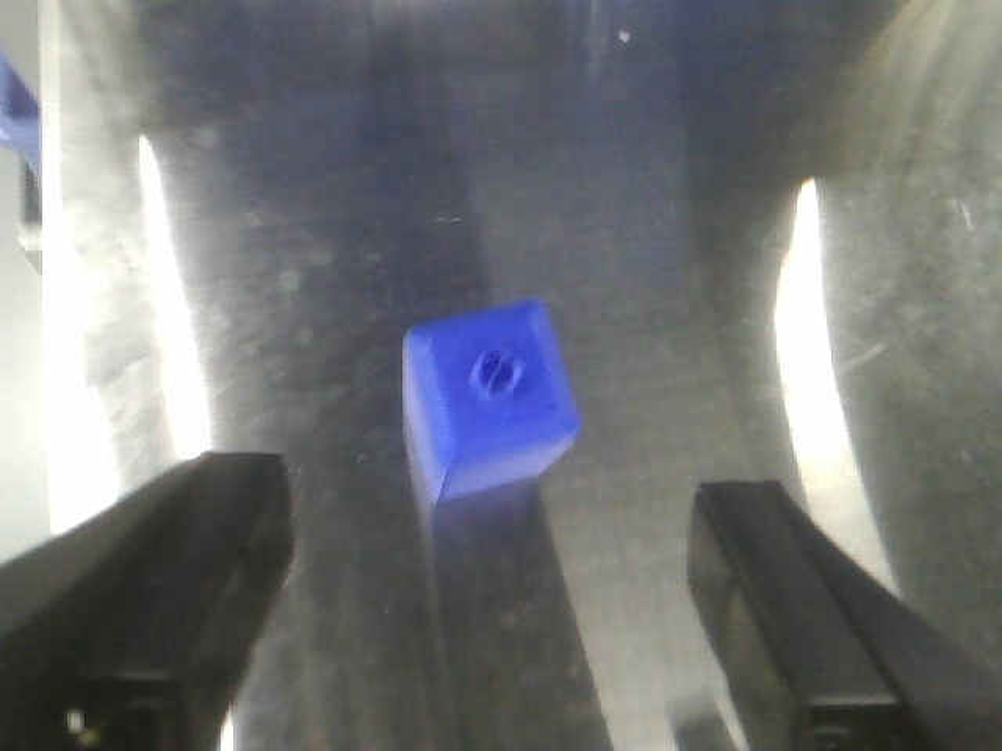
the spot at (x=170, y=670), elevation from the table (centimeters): 20.6
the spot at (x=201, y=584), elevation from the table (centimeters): 19.6
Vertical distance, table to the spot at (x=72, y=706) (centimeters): 20.7
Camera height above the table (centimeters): 28.8
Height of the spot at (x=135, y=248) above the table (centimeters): 0.0
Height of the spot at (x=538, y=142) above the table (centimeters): 0.0
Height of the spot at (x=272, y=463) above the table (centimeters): 17.7
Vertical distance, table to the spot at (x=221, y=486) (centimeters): 18.3
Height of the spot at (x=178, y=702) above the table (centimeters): 20.4
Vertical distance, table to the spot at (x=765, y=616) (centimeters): 20.3
